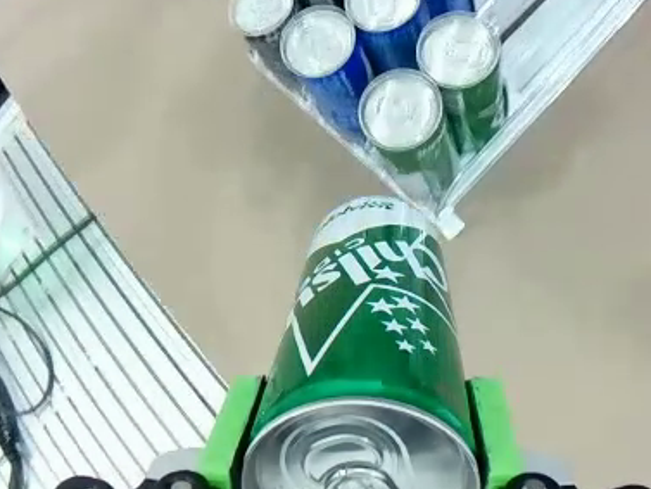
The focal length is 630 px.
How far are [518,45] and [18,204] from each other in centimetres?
68.4

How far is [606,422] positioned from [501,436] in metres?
0.368

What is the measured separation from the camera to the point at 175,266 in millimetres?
559

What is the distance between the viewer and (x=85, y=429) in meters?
0.712

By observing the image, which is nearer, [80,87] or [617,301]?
[617,301]

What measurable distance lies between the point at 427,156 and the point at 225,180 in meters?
0.230

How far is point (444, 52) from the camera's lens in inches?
14.53

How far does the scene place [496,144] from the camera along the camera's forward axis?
482 millimetres

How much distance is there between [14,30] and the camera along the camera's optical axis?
2.288 feet

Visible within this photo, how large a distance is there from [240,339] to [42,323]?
0.380 meters

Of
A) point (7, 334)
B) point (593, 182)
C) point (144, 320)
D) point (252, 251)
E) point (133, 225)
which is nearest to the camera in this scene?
point (593, 182)

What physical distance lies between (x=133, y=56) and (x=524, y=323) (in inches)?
18.71

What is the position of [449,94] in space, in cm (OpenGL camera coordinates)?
(7.8, 9.4, -37.6)

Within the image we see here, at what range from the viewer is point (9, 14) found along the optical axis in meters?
0.708

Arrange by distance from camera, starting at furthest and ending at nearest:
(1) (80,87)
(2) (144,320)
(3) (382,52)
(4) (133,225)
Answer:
1. (2) (144,320)
2. (1) (80,87)
3. (4) (133,225)
4. (3) (382,52)

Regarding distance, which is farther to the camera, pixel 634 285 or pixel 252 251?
pixel 252 251

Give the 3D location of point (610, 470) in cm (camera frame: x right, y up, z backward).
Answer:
(21.5, -17.4, -41.6)

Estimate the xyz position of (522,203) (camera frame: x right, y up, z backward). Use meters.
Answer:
(0.156, 0.033, -0.476)

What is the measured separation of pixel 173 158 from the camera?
0.582m

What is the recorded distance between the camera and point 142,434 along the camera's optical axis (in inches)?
27.01

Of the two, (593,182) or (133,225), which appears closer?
(593,182)

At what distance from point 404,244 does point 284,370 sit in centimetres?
6.4

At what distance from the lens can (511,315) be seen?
46.3cm
